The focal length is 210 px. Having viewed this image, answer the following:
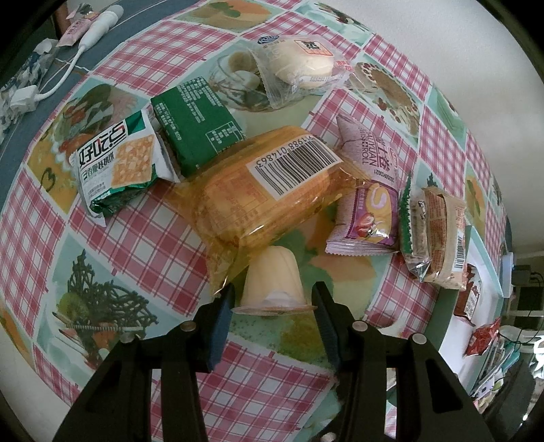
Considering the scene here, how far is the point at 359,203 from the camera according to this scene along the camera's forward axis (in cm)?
12.1

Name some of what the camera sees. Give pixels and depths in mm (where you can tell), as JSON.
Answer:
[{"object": "purple Swiss roll sachet", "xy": [369, 190], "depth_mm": 121}, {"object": "clear-wrapped round white pastry", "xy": [299, 68]}, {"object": "dark green foil packet", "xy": [196, 129], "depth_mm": 108}, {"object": "white tray", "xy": [452, 335]}, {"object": "pale cream jelly cup", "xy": [272, 282], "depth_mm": 104}, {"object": "tan wrapped biscuit pack", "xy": [439, 235], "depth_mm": 147}]

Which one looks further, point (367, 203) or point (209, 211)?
point (367, 203)

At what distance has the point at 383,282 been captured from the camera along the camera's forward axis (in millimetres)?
156

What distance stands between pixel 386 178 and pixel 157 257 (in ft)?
0.526

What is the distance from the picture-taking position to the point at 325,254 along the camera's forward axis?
0.479 ft

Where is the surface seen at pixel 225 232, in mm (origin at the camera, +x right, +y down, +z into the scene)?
(-20, -1, 94)

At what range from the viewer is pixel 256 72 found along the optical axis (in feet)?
0.499

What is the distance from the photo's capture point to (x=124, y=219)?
0.380ft

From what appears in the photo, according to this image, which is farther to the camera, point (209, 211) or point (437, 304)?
point (437, 304)

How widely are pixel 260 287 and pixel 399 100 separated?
0.924 feet

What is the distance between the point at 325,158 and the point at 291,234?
0.057 meters

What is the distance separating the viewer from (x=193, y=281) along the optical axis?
0.405 feet

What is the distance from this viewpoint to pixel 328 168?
0.336 feet

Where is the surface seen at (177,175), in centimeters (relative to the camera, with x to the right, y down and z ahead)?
(-5.5, -3.4, 11.2)

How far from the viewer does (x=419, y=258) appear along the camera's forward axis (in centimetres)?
12.0

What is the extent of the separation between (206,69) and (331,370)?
0.281 meters

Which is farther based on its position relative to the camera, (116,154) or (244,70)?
(244,70)
